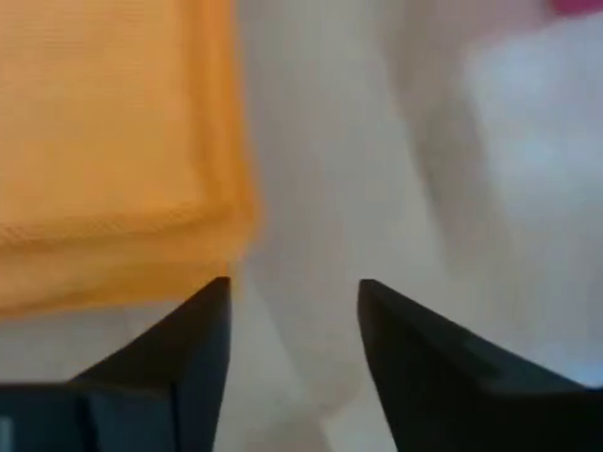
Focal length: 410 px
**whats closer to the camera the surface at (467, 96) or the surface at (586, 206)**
The surface at (467, 96)

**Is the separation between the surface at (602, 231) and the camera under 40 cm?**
Yes

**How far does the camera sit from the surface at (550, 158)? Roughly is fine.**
About 23 cm

